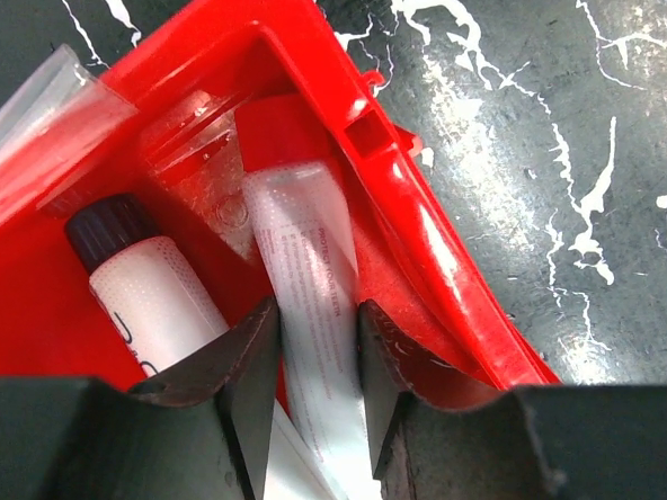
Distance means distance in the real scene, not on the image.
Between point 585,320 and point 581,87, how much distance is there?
0.09 meters

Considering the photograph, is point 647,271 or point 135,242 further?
point 647,271

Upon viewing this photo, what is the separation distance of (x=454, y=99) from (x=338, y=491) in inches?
5.50

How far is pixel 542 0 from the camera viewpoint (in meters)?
0.14

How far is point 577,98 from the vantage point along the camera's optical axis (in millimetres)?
151

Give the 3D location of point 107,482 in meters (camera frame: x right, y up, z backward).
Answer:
(-0.015, -0.016, -0.029)

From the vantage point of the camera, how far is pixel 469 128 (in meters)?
0.15

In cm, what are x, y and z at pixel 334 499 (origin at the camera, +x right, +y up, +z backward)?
(0.0, -8.5, -14.8)

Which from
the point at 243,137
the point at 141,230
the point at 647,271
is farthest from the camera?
the point at 647,271

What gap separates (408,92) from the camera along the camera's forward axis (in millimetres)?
150

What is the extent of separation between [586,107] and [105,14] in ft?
0.54

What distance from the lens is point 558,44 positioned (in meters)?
0.14

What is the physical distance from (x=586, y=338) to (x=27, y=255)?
21.2cm

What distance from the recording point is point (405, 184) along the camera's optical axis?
0.326ft

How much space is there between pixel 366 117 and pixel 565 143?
0.321ft

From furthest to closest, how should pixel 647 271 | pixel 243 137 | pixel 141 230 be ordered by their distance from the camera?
pixel 647 271 → pixel 141 230 → pixel 243 137

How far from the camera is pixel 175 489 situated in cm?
4.0

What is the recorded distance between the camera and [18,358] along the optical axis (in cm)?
12.9

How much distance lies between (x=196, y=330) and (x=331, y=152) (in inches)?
2.80

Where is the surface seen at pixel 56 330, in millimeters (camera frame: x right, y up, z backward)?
(-90, -26, -139)

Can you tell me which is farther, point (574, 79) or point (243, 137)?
point (574, 79)

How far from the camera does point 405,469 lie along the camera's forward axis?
0.187ft

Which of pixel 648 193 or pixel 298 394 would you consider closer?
pixel 298 394
